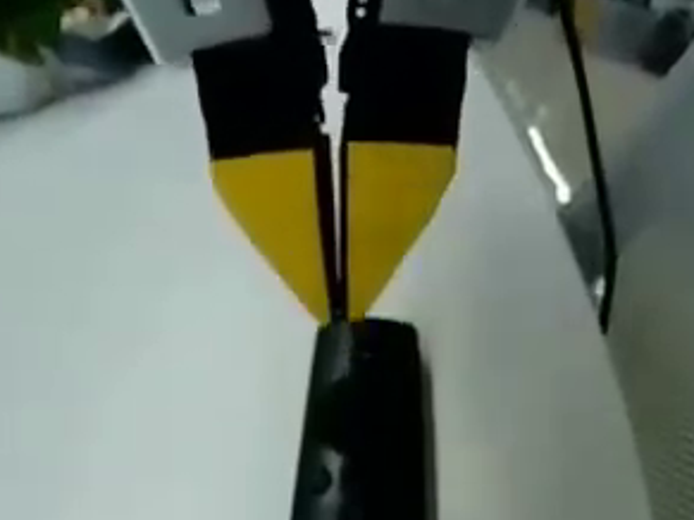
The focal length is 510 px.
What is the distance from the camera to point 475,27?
81 millimetres

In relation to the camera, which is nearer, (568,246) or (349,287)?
(349,287)

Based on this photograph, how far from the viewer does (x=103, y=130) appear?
1.368 feet

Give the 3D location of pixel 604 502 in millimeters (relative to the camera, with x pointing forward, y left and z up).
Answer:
(132, -83, -71)

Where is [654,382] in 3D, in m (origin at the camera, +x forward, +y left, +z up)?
(0.208, -0.150, -0.050)

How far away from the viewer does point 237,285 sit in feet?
0.728

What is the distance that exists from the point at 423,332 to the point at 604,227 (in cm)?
15.1

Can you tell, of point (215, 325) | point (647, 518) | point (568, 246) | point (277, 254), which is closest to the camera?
point (277, 254)

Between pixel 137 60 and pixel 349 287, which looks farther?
pixel 137 60

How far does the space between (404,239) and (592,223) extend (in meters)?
0.220

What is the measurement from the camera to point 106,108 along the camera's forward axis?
47.5 cm

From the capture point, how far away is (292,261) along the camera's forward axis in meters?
0.103

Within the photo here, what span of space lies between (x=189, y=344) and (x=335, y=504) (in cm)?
10.1

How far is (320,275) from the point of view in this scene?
106mm

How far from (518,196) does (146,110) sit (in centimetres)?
34.3

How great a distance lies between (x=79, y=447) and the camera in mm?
156

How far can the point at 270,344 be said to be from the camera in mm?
192

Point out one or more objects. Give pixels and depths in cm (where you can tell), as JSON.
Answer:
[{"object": "slim black remote control", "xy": [351, 514], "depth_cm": 11.5}, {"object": "black cable", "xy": [595, 158]}]
